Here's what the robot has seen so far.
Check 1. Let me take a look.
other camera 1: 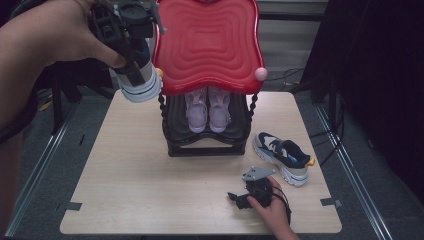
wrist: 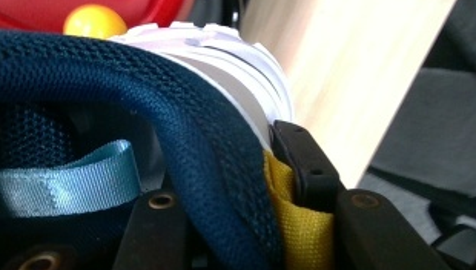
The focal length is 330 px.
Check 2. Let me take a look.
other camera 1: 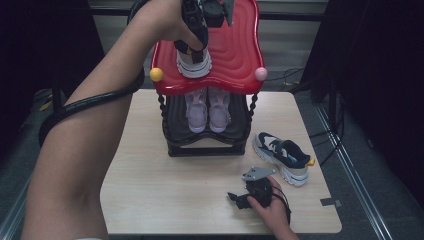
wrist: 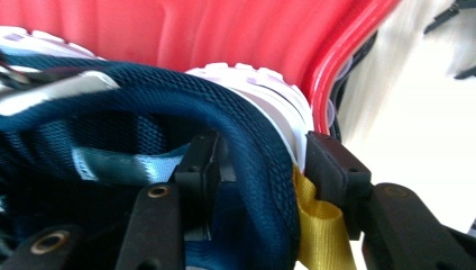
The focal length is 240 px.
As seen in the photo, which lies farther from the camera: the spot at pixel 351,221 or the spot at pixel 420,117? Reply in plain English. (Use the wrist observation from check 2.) Farther: the spot at pixel 420,117
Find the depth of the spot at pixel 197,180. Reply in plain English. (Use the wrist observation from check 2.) Depth: 7.4cm.
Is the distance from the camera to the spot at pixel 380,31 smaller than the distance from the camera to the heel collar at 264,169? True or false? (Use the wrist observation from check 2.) false
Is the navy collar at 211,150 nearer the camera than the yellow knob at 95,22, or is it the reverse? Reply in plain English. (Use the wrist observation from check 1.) Pretty sure it's the navy collar.
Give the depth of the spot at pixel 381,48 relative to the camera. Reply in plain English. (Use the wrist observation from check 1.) Roughly 46.8cm.
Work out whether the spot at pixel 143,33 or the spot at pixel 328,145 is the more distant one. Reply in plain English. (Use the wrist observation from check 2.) I think the spot at pixel 143,33.
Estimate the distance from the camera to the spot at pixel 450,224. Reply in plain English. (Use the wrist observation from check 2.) Around 40.5cm.
